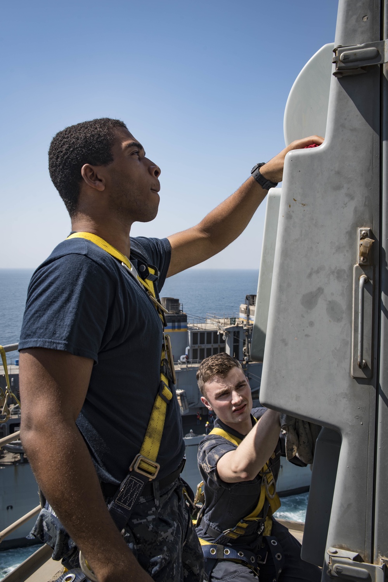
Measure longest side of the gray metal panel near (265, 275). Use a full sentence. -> The object referred to as the gray metal panel near (265, 275) is roughly 0.44 metres long.
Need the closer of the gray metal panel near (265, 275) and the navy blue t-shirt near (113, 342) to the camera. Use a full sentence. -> The nearer to the camera, of the gray metal panel near (265, 275) and the navy blue t-shirt near (113, 342), is the navy blue t-shirt.
